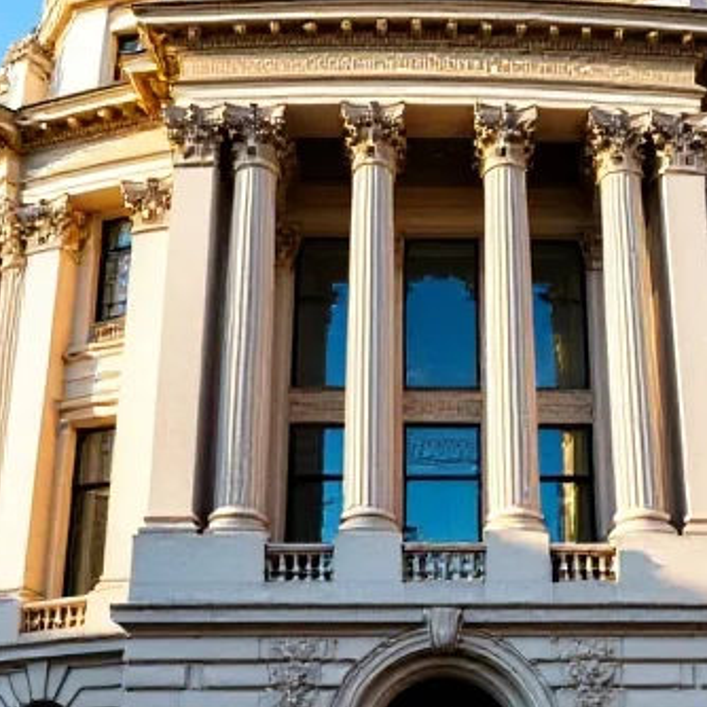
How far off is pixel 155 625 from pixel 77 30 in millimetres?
18376

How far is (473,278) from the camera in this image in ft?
96.1

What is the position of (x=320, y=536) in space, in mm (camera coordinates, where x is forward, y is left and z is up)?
(27806, 615, -3489)

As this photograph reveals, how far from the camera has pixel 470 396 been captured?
28150 millimetres

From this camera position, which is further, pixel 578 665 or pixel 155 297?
pixel 155 297

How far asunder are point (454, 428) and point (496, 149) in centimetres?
566

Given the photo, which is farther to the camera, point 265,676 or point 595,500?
point 595,500

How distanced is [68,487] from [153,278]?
15.7 ft

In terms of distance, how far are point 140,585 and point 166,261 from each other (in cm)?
694

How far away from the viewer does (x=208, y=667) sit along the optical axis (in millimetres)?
23073

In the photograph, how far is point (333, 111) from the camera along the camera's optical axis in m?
27.0

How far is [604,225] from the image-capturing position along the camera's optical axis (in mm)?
26500

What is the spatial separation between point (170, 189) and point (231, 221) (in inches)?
173

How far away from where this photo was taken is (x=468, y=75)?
88.1 feet

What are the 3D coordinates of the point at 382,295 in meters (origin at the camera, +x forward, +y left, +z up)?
(25.42, -0.52, 1.07)

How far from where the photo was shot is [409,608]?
2313 cm

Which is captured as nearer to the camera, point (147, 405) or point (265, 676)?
point (265, 676)

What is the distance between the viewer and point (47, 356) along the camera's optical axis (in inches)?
1211

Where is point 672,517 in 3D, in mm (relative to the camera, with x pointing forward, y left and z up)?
(25347, -5702, -2903)

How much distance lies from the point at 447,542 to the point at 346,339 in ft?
17.2

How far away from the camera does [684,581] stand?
77.4 ft
